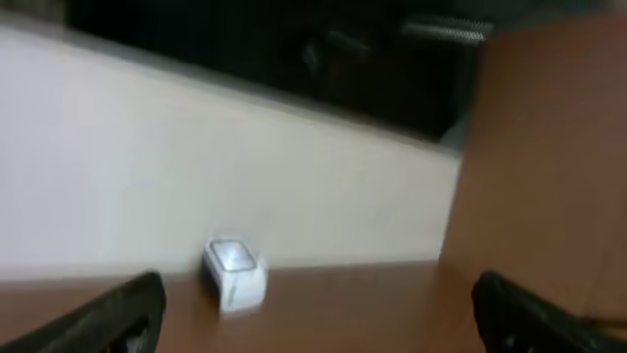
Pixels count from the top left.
Operator: What gripper opening do I need for the scanner at (x=235, y=273) in cm?
Robot: Roughly 9.1 centimeters.
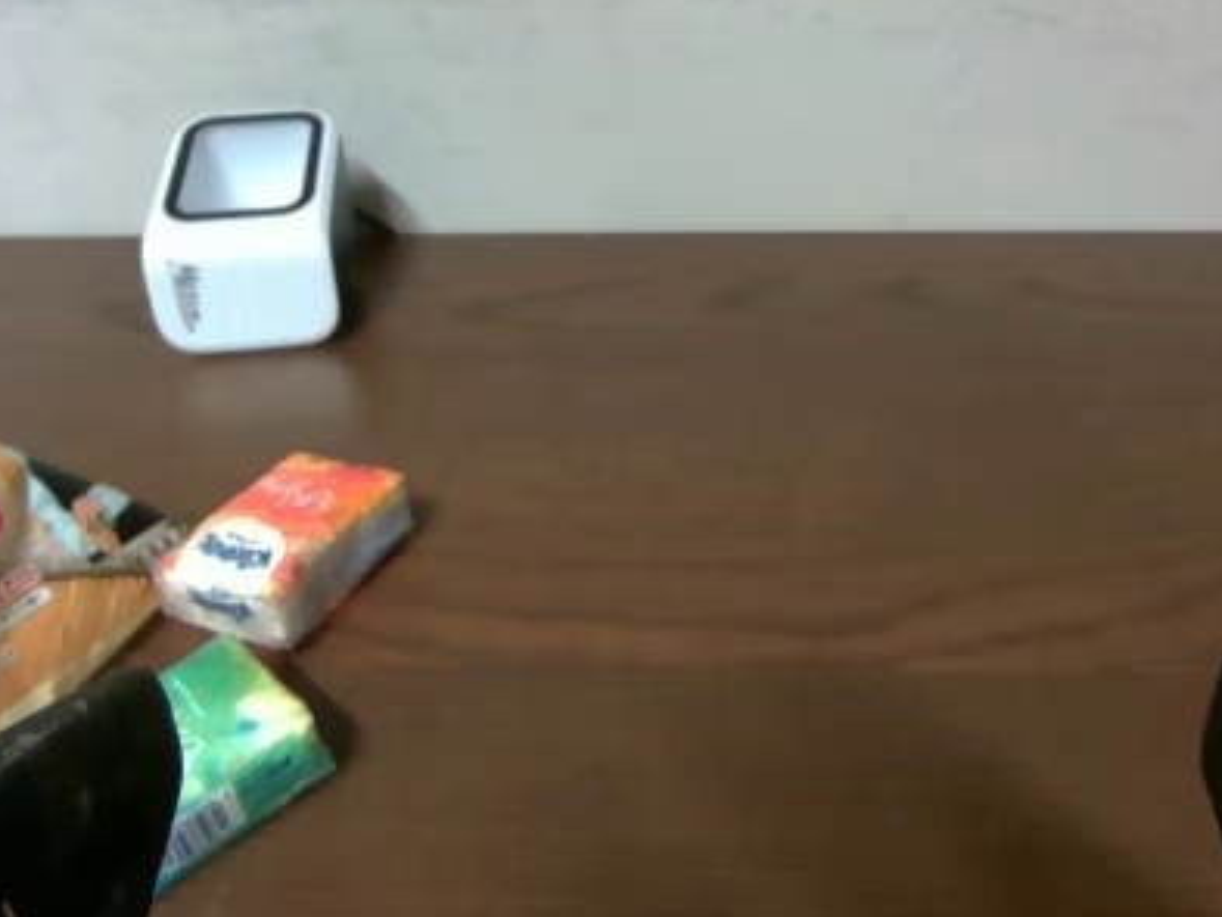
Operator: What gripper opening do I need for the small orange packet at (x=284, y=548) in cm?
Robot: Roughly 5.0 centimeters.
